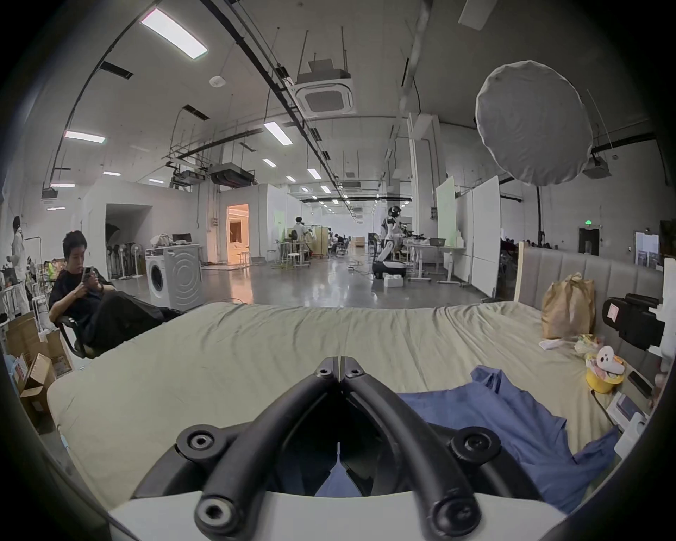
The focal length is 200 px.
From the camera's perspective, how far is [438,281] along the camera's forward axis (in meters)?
3.696

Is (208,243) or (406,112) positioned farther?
(208,243)

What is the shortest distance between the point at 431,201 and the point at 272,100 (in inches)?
197.98

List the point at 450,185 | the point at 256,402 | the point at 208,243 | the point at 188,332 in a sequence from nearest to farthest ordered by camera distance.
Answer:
the point at 256,402 < the point at 188,332 < the point at 450,185 < the point at 208,243

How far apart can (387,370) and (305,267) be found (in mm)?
5289

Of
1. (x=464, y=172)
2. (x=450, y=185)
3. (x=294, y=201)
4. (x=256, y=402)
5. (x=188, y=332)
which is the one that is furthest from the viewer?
(x=294, y=201)

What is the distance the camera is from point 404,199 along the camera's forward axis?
6.487 m

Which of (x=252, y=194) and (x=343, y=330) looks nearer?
(x=343, y=330)

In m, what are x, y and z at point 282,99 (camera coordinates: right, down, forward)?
(-1.048, -3.220, 2.764)

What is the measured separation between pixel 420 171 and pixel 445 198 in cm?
209.0

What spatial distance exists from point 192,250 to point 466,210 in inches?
178.06

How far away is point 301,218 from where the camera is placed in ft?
22.219

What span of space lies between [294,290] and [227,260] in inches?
181.28

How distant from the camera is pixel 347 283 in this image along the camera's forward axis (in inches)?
154.06

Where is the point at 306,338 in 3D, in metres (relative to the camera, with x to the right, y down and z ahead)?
(-0.117, 0.251, 0.721)

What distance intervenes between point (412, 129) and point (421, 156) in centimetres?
151.3

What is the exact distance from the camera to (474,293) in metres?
2.782

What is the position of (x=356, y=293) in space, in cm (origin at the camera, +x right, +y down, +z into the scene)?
(28.7, 35.8, 317.7)

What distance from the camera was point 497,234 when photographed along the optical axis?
215.6 centimetres

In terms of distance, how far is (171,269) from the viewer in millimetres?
1827

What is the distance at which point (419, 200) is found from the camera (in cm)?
537.0

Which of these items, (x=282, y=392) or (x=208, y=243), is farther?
(x=208, y=243)

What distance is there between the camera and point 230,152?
5.630 meters
